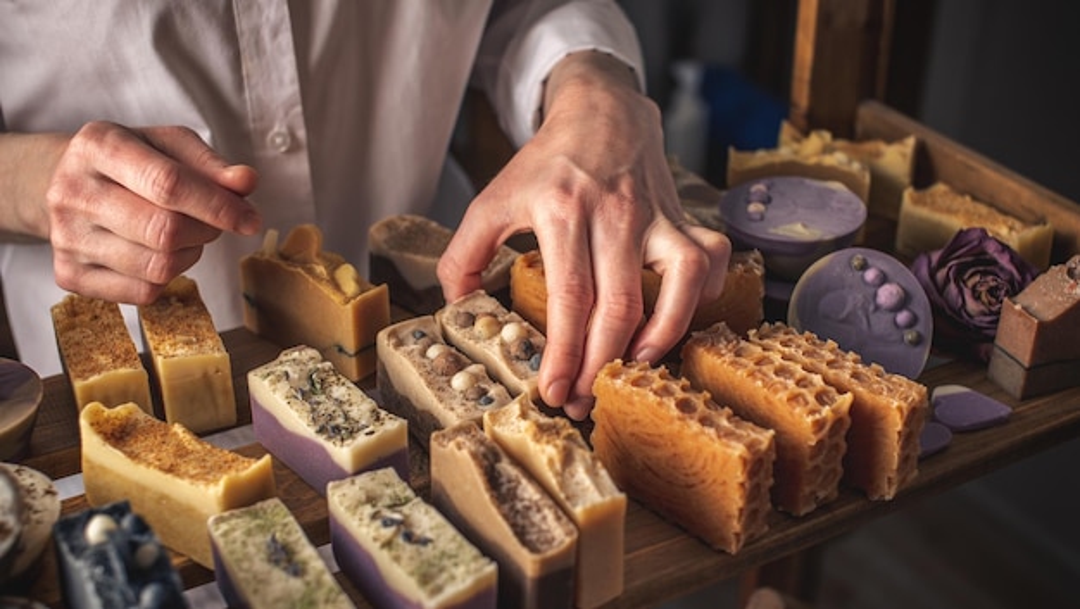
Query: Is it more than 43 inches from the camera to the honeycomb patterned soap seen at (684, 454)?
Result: No
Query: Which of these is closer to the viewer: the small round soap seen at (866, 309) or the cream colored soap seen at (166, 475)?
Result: The cream colored soap
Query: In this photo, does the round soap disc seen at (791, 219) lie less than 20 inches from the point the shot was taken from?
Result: No
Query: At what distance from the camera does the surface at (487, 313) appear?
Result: 31.3 inches
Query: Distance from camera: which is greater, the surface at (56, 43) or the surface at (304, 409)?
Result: The surface at (56, 43)
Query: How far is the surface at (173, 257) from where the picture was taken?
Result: 30.0 inches
